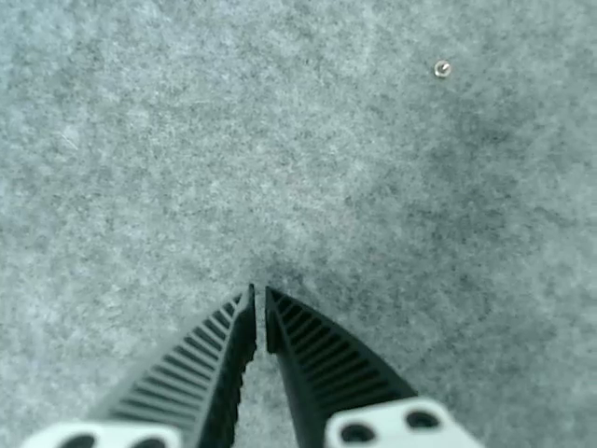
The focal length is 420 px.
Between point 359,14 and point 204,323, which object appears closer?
point 204,323

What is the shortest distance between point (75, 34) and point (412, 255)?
0.129m

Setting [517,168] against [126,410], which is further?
[517,168]

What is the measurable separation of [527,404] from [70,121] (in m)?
0.178

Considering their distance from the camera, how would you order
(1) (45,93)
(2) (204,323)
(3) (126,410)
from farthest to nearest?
(1) (45,93) → (2) (204,323) → (3) (126,410)

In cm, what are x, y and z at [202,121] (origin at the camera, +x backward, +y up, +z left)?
(-13.5, 3.3, 3.0)

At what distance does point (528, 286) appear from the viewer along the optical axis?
14.4cm

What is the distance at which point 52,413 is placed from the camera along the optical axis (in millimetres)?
133

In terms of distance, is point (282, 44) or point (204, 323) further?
point (282, 44)

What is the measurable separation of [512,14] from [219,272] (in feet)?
0.431

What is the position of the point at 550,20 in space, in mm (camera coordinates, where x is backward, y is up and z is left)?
(-144, 70, -87)

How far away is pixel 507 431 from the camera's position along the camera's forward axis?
0.145 metres

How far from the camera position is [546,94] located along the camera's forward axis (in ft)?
0.474

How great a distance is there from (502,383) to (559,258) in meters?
0.047

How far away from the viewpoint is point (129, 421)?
7.5 cm

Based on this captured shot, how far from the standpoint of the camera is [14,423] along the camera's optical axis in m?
0.132

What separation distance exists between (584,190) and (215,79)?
13.0 centimetres

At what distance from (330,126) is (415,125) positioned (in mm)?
29

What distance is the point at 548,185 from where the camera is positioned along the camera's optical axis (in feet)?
0.474

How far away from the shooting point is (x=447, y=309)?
0.466 ft

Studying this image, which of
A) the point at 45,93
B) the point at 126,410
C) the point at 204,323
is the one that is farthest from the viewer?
the point at 45,93

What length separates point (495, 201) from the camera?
5.64 inches

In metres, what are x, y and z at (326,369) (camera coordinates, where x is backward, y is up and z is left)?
(-0.091, -0.031, -0.006)
